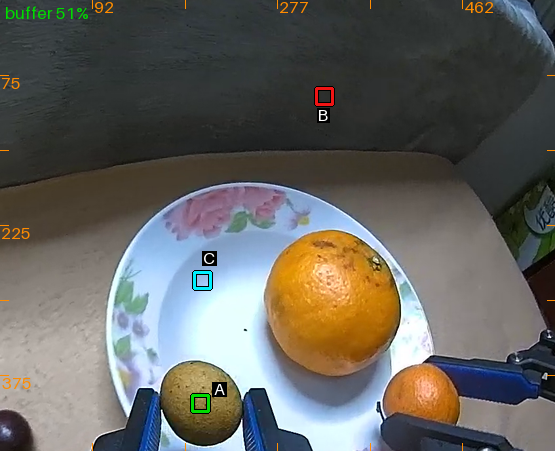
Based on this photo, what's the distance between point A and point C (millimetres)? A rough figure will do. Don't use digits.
one hundred four millimetres
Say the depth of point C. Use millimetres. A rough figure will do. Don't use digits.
two hundred three millimetres
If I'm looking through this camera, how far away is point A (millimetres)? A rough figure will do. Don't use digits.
one hundred three millimetres
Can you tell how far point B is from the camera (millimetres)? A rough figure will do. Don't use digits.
two hundred fifty-three millimetres
